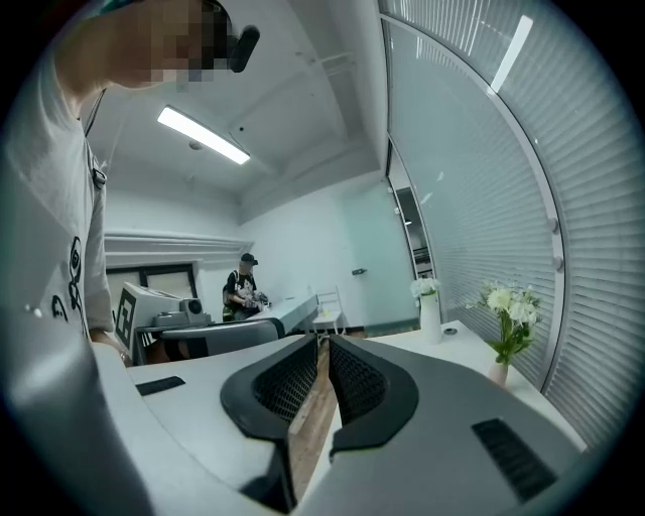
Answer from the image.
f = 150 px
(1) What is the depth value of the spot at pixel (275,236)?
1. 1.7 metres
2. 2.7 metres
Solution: 2.
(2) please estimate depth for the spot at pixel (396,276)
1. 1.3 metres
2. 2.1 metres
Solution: 2.
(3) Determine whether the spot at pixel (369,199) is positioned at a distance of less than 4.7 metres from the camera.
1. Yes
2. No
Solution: 1.
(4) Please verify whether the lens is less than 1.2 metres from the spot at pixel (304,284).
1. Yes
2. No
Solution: 2.
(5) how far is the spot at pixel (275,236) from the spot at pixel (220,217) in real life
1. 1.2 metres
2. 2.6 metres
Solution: 1.
